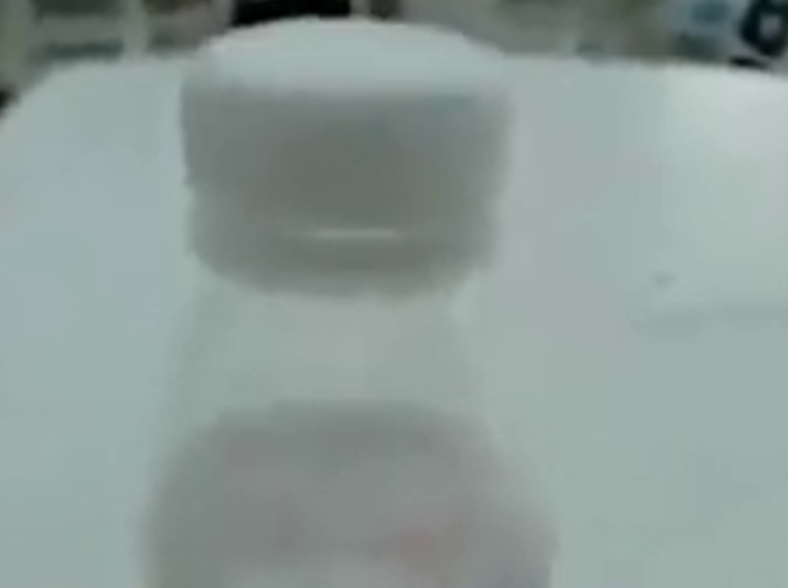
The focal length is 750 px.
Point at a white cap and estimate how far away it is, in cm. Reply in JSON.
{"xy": [344, 141], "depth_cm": 6.0}
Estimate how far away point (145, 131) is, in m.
0.587
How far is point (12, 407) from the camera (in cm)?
28.7
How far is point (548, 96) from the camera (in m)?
0.701
